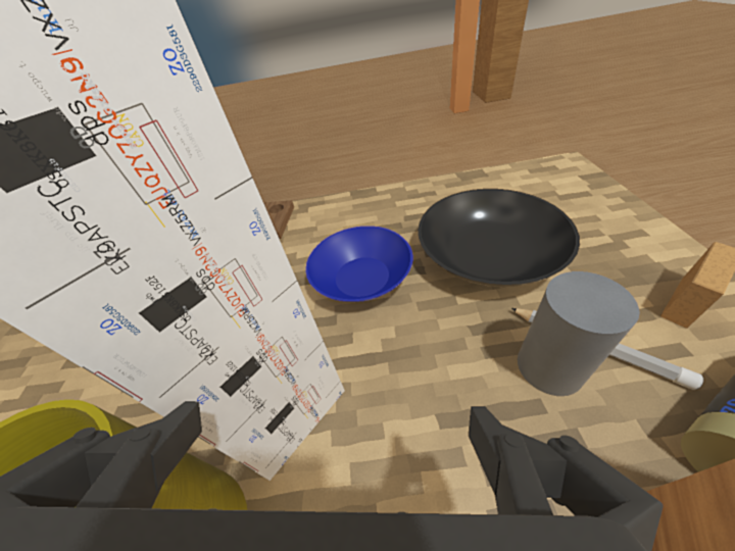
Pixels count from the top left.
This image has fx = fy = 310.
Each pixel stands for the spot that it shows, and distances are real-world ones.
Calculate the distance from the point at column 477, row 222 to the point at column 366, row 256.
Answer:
about 5 in
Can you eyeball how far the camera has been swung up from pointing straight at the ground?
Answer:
about 44 deg
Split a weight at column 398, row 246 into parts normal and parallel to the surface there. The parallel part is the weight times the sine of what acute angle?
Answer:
about 50 deg
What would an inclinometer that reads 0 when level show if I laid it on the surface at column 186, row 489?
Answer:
about 90 deg
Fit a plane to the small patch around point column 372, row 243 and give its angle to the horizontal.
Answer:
about 44 deg
